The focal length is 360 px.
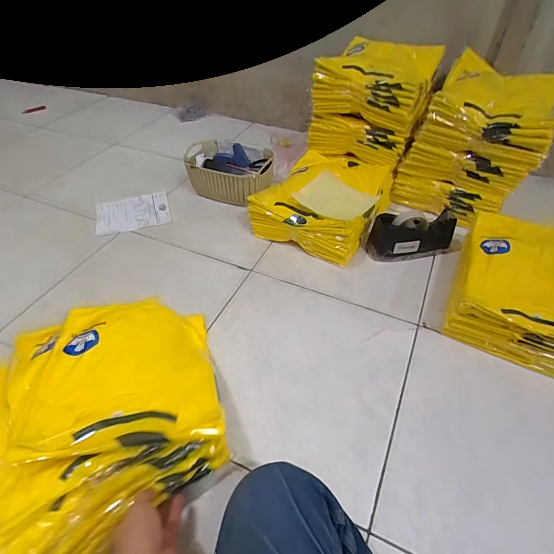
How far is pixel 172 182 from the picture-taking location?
1.132 meters

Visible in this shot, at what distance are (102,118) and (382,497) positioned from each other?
5.300ft

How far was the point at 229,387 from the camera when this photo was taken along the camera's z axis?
66.1cm

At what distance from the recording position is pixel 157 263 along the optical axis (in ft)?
2.892

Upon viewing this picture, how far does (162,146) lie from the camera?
128.1 centimetres

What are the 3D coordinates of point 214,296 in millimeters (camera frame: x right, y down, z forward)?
(-141, 44, 810)

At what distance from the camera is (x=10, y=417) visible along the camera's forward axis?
0.523 metres

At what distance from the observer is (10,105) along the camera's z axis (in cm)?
160.1

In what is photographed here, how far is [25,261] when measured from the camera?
0.879 meters

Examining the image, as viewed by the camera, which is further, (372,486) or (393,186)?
(393,186)

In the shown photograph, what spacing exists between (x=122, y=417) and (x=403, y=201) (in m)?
0.875

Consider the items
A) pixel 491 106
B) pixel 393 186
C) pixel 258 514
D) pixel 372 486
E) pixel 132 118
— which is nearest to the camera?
pixel 258 514

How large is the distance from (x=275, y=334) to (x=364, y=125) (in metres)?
0.607

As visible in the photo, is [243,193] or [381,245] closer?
[381,245]

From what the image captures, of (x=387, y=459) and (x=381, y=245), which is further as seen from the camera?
(x=381, y=245)

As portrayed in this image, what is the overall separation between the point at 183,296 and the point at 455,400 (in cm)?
58.2

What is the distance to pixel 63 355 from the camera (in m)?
0.591

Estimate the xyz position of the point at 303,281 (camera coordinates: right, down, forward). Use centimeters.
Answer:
(6.1, 1.1, 83.5)

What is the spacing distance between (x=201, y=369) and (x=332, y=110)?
2.503ft

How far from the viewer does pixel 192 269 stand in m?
0.865

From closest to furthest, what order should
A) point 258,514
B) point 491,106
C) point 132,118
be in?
point 258,514, point 491,106, point 132,118

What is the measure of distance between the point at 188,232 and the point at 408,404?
668 millimetres

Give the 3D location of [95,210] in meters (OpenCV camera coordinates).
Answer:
(-0.521, -0.192, 1.032)
